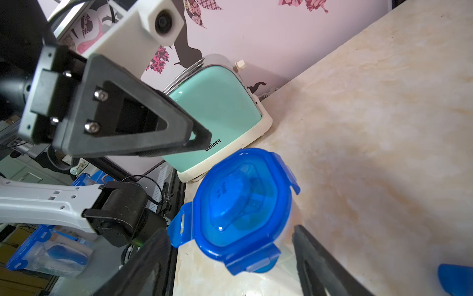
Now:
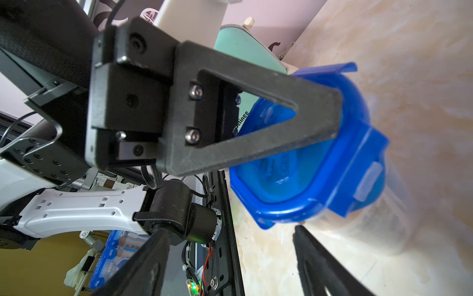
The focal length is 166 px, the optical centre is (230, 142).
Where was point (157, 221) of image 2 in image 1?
[106, 220]
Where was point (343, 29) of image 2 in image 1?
[312, 100]
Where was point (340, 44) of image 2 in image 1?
[306, 111]
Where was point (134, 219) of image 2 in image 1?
[83, 215]
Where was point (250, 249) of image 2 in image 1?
[187, 266]
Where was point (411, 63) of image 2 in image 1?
[341, 154]
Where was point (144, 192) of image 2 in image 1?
[99, 191]
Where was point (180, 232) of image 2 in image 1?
[128, 233]
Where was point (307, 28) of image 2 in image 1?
[289, 83]
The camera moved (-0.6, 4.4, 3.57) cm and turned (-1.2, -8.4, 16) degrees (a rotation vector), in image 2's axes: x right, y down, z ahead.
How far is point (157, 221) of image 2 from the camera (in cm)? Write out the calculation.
Same point in image 1: (106, 220)
Lens distortion: small, but non-square pixels can throw off triangulation
Depth by eye ~ 25.6 cm
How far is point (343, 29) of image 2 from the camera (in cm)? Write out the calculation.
Same point in image 1: (312, 100)
Lens distortion: small, but non-square pixels can throw off triangulation
Depth by eye ~ 30.6 cm
